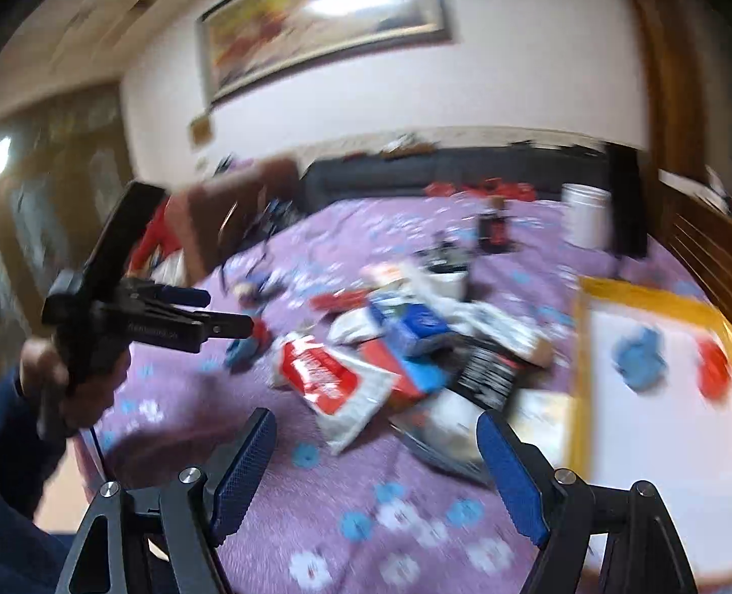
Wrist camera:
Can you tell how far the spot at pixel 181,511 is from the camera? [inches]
Its depth is about 2.0 inches.
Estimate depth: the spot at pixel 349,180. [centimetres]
Looks like 171.0 centimetres.
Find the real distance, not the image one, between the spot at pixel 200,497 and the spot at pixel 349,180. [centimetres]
About 180.4 centimetres.
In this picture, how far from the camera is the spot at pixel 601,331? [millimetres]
The spot at pixel 601,331 sits about 260 millimetres away.
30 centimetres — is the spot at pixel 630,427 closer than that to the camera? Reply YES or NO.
YES.
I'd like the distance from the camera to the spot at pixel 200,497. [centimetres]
Close to 6.0 centimetres.
